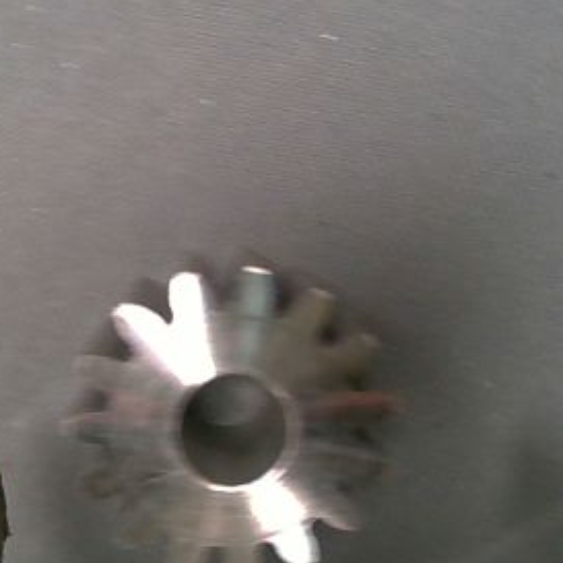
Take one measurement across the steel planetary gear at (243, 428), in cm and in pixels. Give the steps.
Physical size: about 4.3 cm
Opposite edges: (87, 386), (378, 464)
Apparent size = sqrt((378 - 87)^2 + (464 - 386)^2) = 301 px
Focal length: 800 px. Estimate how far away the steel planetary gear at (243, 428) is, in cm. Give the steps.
Distance from the camera = focal length * physical size / apparent size = 800 * 4.3 / 301 = 11.4 cm
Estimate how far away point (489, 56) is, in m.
0.118
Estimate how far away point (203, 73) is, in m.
0.117
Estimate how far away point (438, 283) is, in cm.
12.3
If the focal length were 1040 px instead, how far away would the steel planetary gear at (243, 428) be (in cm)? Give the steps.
Distance from the camera = focal length * physical size / apparent size = 1040 * 4.3 / 301 = 14.9 cm
